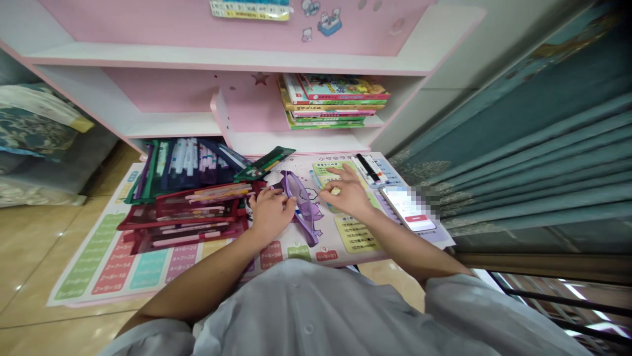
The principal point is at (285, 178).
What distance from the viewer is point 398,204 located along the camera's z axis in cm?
42.0

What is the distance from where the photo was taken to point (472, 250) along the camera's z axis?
1.03m

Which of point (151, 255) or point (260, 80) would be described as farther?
point (260, 80)

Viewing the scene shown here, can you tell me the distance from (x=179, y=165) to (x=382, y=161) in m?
0.62

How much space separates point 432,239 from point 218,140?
67.8 cm

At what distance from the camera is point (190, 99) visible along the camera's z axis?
1.344 ft

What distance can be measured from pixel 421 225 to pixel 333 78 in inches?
20.99

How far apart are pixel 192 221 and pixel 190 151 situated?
0.23m

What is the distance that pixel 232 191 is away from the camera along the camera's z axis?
0.38m

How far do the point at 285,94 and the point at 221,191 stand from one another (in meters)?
0.35

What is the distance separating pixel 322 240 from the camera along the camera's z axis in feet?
1.15

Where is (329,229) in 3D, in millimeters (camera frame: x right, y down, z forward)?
(107, 165, 370)

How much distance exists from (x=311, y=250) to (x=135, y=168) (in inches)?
22.03

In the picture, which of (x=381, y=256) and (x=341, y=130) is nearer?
(x=381, y=256)

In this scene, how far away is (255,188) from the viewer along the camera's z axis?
410 millimetres

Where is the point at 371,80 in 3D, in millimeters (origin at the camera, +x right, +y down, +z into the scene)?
(218, -327, 386)

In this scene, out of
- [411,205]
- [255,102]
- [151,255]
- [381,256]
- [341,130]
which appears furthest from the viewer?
[341,130]

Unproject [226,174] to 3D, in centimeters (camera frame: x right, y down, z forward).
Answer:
(-16.7, -1.4, 43.3)

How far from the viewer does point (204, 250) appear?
32.3cm

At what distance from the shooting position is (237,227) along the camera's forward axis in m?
0.35

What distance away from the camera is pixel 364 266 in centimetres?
87.1

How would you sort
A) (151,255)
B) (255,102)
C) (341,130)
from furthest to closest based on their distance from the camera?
(341,130), (255,102), (151,255)

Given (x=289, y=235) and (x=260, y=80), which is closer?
(x=289, y=235)
